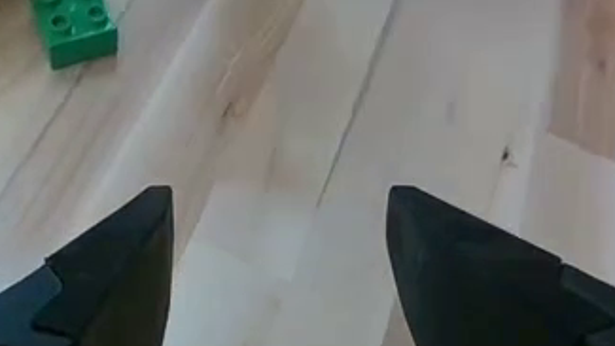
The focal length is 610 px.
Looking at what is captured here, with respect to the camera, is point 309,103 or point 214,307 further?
point 309,103

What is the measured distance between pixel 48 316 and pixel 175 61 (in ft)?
0.769

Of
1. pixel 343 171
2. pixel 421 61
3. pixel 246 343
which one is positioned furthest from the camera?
pixel 421 61

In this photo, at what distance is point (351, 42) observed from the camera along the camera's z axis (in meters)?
0.317

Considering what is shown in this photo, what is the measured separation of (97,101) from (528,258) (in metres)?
0.223

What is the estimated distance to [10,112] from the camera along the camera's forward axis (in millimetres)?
250

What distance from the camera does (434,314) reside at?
9.1 centimetres

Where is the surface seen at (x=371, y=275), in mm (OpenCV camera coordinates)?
(26, 42, 270)

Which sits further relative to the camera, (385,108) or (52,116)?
(385,108)

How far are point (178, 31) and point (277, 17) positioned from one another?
52 mm

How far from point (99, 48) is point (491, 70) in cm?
20.2

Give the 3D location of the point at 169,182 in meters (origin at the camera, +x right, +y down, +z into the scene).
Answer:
(-0.059, 0.004, 0.260)

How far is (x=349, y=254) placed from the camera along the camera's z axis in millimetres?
271

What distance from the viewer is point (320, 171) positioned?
28.3 centimetres

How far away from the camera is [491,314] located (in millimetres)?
76

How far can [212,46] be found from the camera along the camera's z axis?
0.292 meters

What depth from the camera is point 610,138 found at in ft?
1.106

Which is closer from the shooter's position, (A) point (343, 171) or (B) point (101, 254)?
(B) point (101, 254)

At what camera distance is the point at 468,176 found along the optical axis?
0.303 metres

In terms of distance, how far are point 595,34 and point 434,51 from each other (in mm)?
104

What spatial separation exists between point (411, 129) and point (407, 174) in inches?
0.97

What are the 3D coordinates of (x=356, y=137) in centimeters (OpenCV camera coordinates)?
(2.2, -1.7, 29.5)

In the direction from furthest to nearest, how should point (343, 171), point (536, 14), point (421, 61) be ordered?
point (536, 14)
point (421, 61)
point (343, 171)
